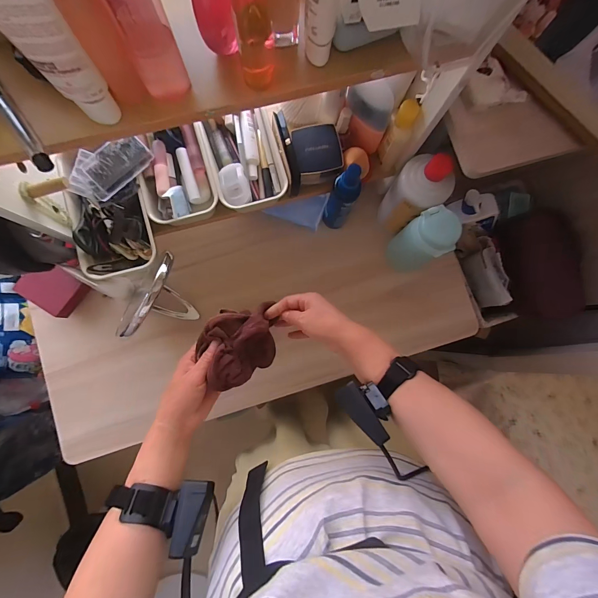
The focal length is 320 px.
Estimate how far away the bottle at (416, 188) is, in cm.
49.4
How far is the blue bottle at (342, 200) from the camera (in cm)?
48.8
